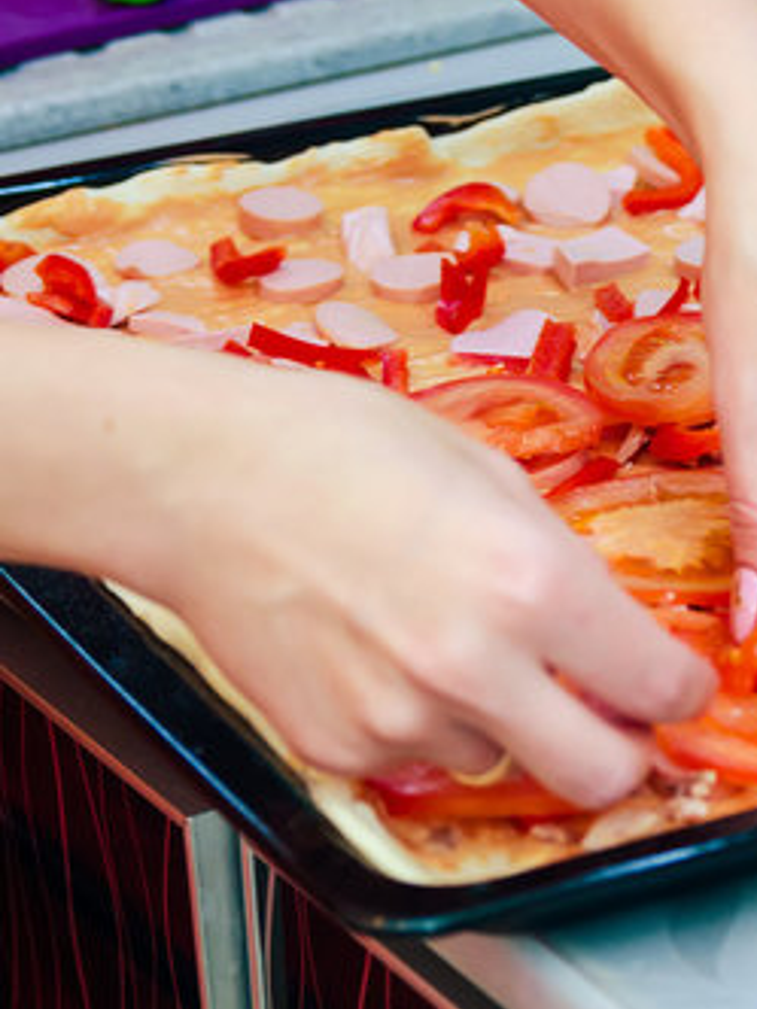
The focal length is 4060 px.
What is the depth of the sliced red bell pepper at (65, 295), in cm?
106.4
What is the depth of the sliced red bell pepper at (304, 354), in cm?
103.0
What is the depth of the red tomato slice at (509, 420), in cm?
99.3
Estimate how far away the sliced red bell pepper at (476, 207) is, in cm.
110.9
